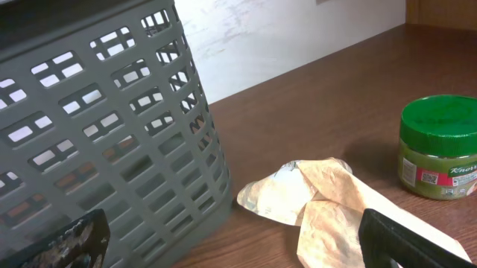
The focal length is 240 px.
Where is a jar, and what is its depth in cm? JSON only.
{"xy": [437, 133], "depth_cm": 20.4}
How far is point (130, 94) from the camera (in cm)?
18.0
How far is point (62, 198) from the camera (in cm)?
17.7
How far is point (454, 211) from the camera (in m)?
0.229
